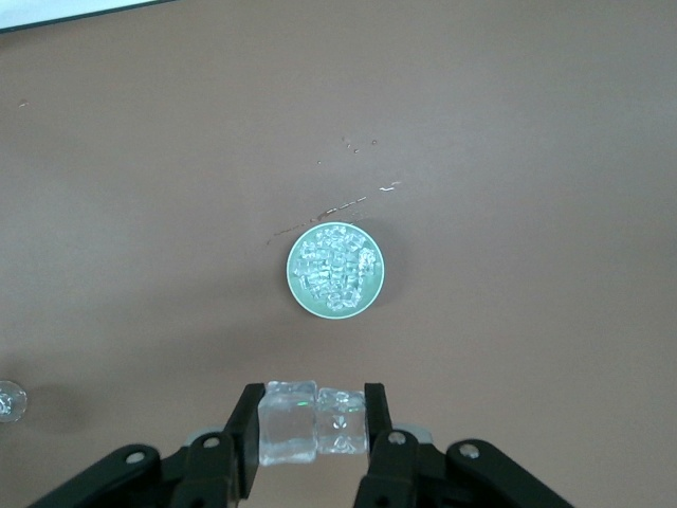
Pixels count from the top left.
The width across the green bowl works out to 13.6 cm.
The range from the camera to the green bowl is 58.9 cm.
